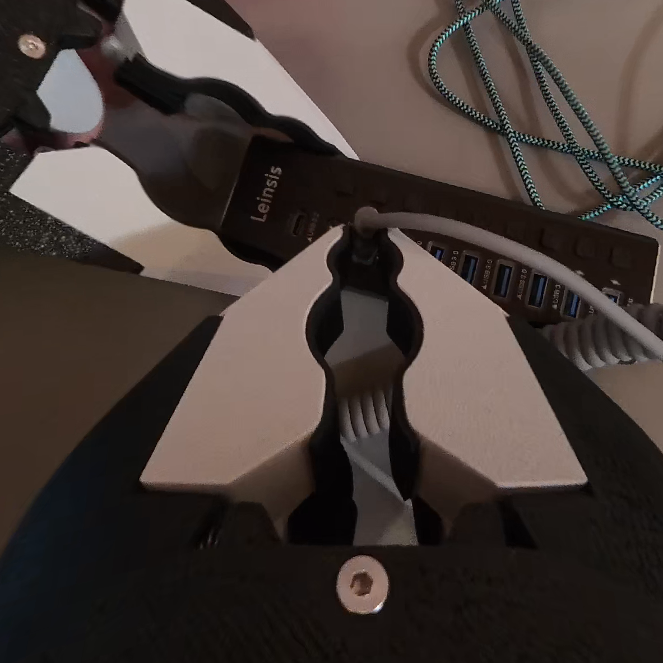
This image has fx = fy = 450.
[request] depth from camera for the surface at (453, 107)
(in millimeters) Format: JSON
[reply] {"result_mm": 194}
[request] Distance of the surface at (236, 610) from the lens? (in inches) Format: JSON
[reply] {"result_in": 2.1}
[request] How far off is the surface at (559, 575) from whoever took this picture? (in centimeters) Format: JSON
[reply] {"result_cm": 5.3}
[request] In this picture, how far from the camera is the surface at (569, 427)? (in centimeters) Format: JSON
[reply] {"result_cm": 7.2}
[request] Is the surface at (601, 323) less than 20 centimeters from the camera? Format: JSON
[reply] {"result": true}
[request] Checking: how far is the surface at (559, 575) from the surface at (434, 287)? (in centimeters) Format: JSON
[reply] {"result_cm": 6.3}
